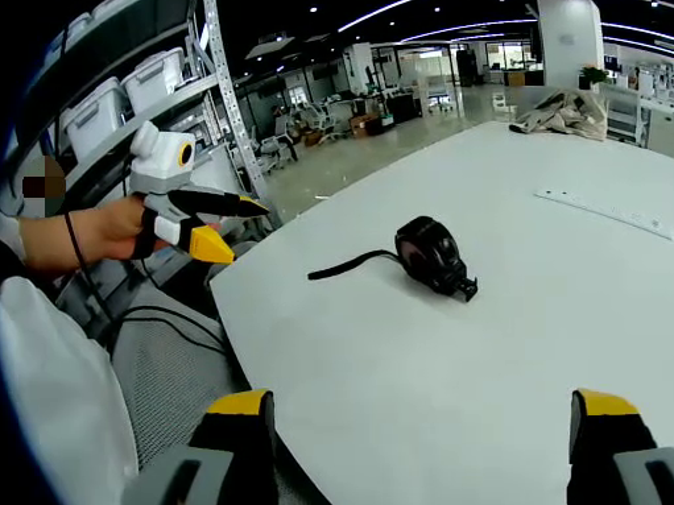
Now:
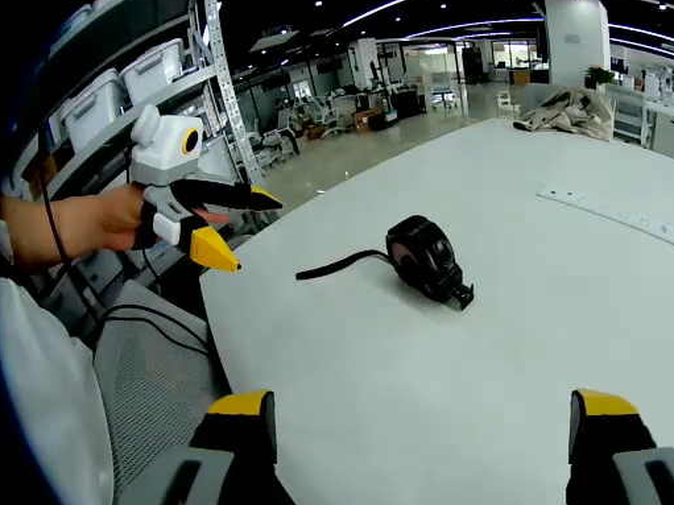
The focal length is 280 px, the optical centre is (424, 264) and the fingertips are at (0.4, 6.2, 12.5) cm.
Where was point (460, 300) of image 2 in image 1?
[465, 293]
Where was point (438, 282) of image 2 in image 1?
[445, 277]
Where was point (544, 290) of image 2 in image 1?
[542, 284]
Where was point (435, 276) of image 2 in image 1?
[442, 270]
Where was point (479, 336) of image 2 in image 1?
[483, 333]
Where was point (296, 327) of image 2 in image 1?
[308, 325]
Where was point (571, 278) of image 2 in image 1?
[568, 272]
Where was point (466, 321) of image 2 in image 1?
[471, 315]
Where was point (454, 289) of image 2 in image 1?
[459, 282]
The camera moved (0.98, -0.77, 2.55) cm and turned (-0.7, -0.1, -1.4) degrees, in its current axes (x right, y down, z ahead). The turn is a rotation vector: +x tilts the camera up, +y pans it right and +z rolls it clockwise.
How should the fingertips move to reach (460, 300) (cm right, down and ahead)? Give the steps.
In image 1: (465, 293)
Lens distortion: small
Corrected for the turn = (465, 293) rotated by (0.7, 0.1, 1.4) degrees = (465, 291)
Disparity in y = 291 - 300 = -9 px, too small to triangulate
Estimated depth ≈ 30.7 cm
Right of the camera ≈ 4.0 cm
Down from the camera ≈ 4.1 cm
From the fingertips = (right, down, depth) - fingertips = (4.0, 4.1, 30.7) - (0.4, 6.2, 12.5) = (3.6, -2.1, 18.2) cm
Between the fingers? no
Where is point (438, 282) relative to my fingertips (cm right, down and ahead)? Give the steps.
In image 1: (445, 277)
Lens distortion: small
Corrected for the turn = (445, 277) rotated by (0.7, 0.1, 1.4) degrees = (445, 274)
Disparity in y = 274 - 282 = -8 px, too small to triangulate
Estimated depth ≈ 30.5 cm
Right of the camera = (x - centre x) * depth / focal length = (438 - 424) * 30.5 / 280 = 1.5 cm
Down from the camera = (y - centre y) * depth / focal length = (282 - 264) * 30.5 / 280 = 2.0 cm
From the fingertips = (right, down, depth) - fingertips = (1.5, 2.0, 30.5) - (0.4, 6.2, 12.5) = (1.1, -4.2, 18.0) cm
Between the fingers? no
